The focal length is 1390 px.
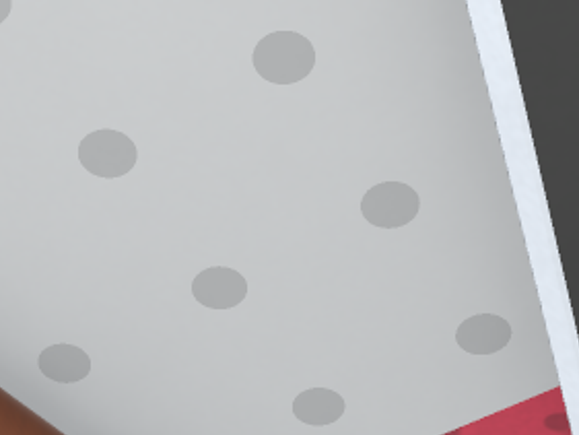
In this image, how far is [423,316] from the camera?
115 mm

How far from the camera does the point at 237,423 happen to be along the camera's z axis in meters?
0.122

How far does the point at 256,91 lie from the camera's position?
0.102 meters

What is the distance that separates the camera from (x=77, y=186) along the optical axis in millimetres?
107

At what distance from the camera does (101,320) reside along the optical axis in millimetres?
115
